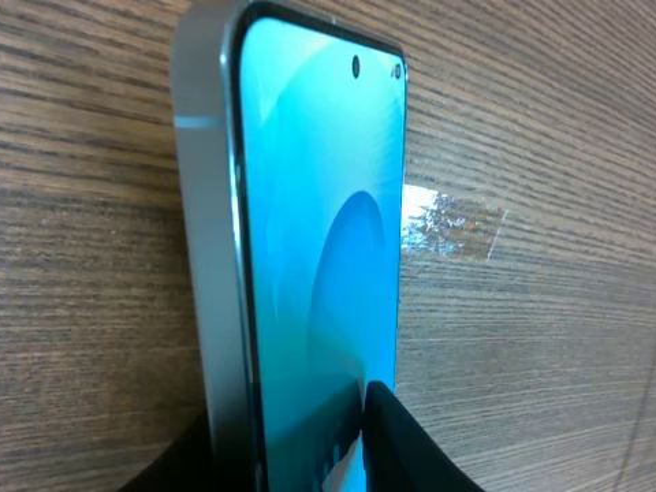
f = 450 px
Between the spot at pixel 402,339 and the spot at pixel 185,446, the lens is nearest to the spot at pixel 185,446.
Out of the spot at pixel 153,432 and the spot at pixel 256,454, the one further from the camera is the spot at pixel 153,432.
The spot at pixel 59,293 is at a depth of 3 inches.
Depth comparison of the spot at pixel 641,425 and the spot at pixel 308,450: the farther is the spot at pixel 641,425.
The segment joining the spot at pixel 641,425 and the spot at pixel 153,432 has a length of 11 inches.
